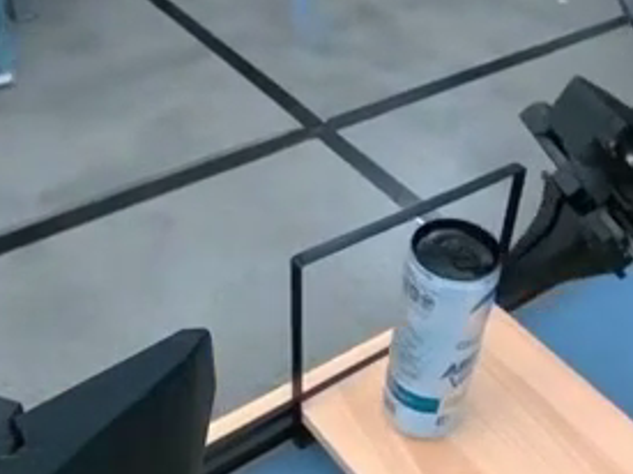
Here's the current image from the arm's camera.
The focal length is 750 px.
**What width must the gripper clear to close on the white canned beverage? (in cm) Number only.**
5.3

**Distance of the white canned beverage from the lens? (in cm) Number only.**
43.7

